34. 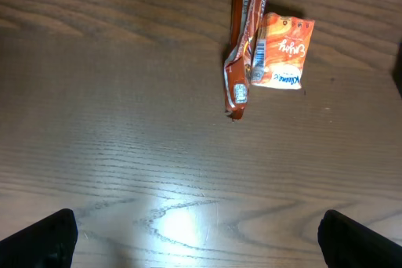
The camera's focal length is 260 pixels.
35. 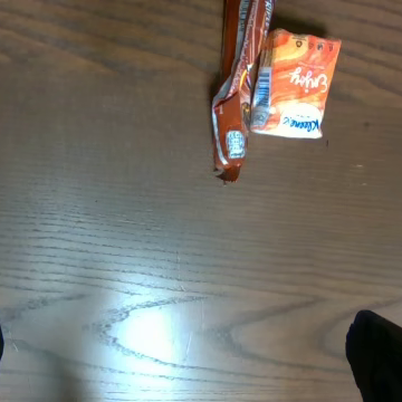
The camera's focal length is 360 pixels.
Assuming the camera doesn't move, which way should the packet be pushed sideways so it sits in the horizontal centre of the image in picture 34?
left

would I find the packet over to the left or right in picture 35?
right

